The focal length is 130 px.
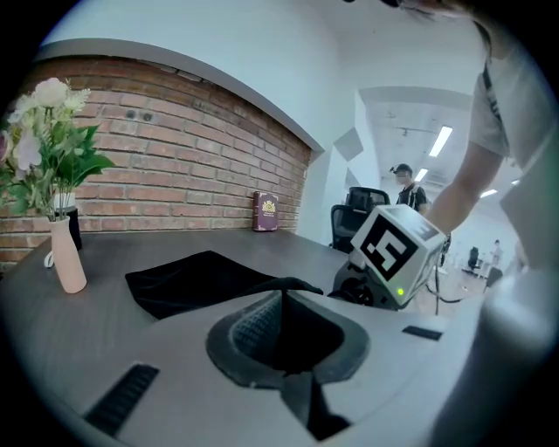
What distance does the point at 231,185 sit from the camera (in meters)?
0.627

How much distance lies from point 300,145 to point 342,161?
454mm

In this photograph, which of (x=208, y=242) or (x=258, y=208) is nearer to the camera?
(x=208, y=242)

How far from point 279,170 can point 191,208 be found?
22.67 inches

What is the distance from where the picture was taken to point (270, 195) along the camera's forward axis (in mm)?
772

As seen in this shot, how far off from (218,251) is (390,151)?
4133 millimetres

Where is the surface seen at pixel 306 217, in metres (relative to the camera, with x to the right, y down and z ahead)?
(0.207, -0.054, 1.079)

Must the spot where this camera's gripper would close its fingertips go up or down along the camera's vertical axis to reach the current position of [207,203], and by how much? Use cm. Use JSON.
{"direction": "up", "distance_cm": 14.9}

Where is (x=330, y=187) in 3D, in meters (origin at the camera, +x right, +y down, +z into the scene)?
(0.403, -0.304, 1.015)

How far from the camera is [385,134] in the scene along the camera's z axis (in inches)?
83.27

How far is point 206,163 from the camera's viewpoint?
51.2cm

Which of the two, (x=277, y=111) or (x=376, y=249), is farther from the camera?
(x=277, y=111)

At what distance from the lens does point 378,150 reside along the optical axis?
2.675 m

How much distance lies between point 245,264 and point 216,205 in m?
0.381

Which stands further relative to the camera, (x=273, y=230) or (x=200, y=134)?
(x=273, y=230)

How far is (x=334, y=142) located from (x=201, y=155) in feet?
3.062

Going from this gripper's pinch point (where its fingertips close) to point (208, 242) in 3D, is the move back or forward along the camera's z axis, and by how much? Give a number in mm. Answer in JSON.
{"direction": "forward", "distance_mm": 347}

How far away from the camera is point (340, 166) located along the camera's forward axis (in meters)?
1.067

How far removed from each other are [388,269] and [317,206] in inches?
37.38

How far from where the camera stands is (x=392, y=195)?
3213 millimetres

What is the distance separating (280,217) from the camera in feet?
3.152

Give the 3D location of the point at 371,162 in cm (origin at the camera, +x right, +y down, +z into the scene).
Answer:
(177.7, -121.3, 214.9)

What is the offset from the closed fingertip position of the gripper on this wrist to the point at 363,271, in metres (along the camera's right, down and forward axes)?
(0.104, 0.011, 0.046)

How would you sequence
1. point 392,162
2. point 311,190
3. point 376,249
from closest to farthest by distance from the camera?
point 376,249
point 311,190
point 392,162

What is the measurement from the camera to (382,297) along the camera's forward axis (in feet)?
0.416

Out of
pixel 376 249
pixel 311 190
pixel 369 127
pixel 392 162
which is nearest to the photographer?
pixel 376 249

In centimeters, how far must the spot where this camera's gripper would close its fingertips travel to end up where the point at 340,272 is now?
12.2
